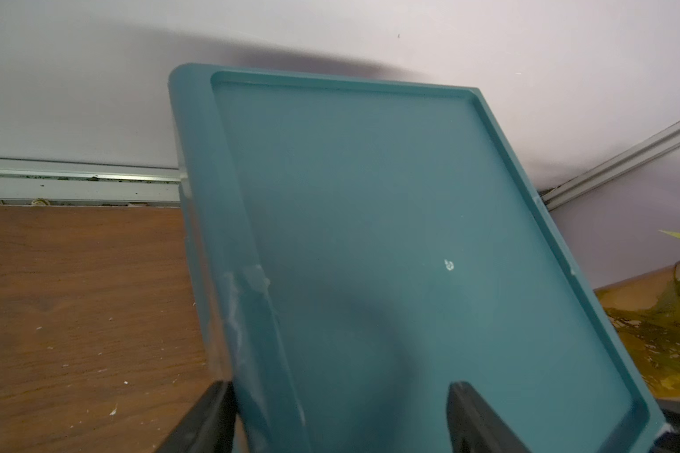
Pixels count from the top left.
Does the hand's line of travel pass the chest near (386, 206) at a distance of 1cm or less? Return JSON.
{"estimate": false}
